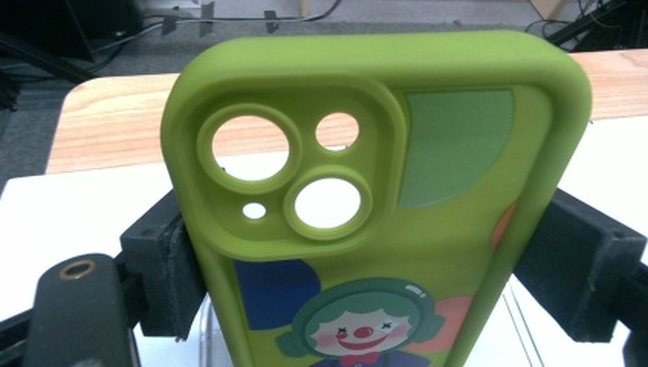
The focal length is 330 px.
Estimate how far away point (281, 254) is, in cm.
7.1
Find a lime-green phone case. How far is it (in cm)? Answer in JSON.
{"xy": [367, 153], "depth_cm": 6.2}
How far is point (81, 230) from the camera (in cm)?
18.2
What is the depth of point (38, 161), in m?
0.973
